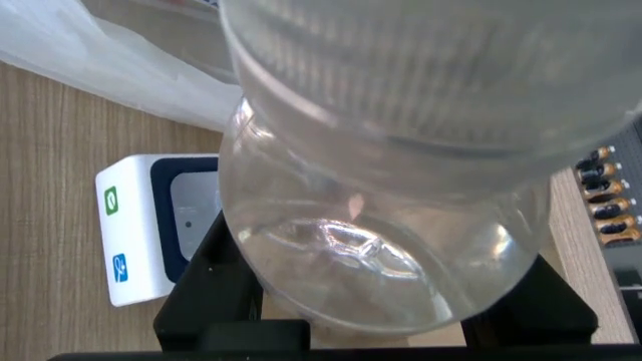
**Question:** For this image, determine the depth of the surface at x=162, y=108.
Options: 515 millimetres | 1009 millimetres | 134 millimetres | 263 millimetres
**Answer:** 263 millimetres

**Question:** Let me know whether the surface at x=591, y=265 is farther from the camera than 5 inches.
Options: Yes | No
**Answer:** Yes

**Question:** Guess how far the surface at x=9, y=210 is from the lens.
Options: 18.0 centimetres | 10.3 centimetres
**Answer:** 18.0 centimetres

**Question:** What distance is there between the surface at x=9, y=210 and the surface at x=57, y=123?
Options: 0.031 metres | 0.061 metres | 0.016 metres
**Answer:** 0.061 metres

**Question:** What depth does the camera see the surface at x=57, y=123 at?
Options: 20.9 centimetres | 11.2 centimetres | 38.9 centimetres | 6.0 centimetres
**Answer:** 20.9 centimetres

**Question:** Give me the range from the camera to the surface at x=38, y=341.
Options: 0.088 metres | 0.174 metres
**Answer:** 0.174 metres

